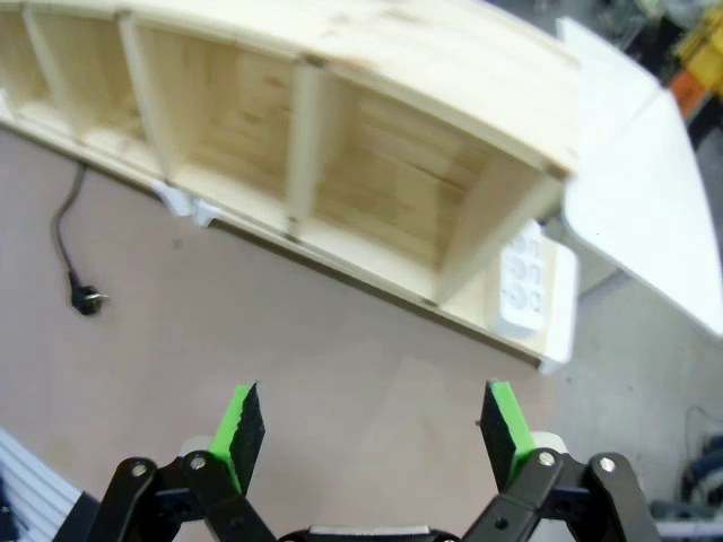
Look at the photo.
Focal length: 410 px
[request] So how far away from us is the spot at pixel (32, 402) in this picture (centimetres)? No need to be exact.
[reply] 39
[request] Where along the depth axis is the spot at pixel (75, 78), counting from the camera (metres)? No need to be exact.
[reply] 0.40
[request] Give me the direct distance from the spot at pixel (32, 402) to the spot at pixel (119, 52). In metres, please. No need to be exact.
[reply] 0.51
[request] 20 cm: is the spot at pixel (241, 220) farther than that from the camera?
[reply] yes
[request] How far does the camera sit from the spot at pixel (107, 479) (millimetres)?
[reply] 385
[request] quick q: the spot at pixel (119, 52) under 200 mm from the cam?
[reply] no
